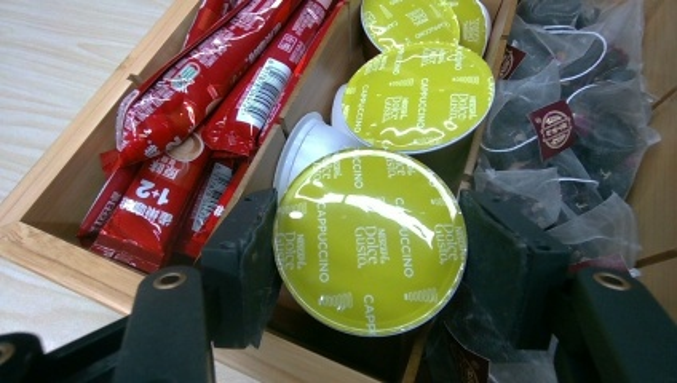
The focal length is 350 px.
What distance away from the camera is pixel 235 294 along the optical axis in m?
0.067

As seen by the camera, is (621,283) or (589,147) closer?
(621,283)

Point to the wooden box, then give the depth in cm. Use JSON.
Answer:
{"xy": [48, 232], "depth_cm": 12.7}

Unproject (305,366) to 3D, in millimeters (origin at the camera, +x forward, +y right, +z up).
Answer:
(94, -9, -48)

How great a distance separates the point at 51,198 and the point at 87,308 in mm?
82

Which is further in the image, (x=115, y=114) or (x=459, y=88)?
(x=115, y=114)

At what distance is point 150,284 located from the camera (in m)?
0.063

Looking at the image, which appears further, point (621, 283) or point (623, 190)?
point (623, 190)

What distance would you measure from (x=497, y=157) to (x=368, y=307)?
0.293 feet

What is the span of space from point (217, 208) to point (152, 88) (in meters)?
0.053

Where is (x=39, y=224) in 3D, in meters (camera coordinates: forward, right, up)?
(0.124, -0.107, -0.012)

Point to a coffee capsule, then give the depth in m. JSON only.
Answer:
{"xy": [368, 240], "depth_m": 0.079}

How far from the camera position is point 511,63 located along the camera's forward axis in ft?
0.503

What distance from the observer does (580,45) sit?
5.90 inches

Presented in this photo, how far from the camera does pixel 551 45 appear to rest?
0.499 feet

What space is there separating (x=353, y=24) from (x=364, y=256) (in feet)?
0.439

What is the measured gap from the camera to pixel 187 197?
143mm

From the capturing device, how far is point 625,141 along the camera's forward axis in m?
0.128

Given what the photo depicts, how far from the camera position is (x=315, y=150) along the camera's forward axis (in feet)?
0.462
